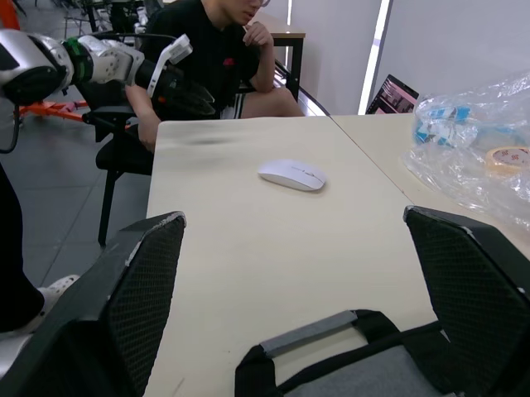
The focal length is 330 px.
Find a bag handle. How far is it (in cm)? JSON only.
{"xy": [254, 372], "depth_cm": 26.7}
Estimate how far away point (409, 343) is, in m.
0.25
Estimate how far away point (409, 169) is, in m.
0.57
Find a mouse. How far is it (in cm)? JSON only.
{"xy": [293, 174], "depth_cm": 51.1}
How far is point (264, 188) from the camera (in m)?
0.50
